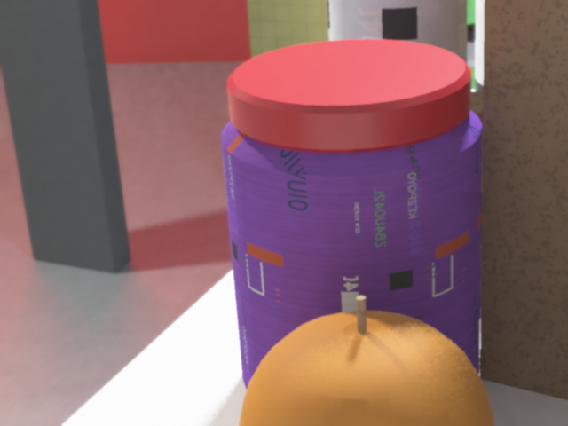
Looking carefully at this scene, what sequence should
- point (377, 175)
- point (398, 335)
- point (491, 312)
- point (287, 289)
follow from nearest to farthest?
point (398, 335) < point (377, 175) < point (287, 289) < point (491, 312)

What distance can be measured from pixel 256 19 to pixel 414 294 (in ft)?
6.056

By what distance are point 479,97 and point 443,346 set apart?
211 millimetres

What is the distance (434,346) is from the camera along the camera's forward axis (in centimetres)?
29.6

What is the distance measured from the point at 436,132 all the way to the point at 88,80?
6.030 feet

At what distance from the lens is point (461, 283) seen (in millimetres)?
353

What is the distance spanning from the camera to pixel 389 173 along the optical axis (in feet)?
1.057

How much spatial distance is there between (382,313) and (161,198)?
2345mm

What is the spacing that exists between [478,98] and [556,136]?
5.63 inches

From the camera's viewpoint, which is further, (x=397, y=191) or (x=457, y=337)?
(x=457, y=337)

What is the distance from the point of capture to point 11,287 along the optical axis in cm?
223.8

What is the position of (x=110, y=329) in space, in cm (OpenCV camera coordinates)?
(-32.4, 21.8, 205.2)

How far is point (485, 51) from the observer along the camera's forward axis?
345 millimetres

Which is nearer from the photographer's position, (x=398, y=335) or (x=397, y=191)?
(x=398, y=335)

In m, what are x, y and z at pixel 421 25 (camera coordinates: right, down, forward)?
(0.062, -0.085, 0.498)

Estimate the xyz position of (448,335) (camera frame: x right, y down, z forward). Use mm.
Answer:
(53, 40, 354)

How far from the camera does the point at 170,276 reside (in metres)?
2.242

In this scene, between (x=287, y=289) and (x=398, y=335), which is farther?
(x=287, y=289)

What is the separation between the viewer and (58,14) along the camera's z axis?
2073mm

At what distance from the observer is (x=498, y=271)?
37.3 cm

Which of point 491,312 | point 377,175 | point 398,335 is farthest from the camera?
point 491,312

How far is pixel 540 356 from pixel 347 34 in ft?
0.647

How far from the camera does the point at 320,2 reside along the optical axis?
2066mm
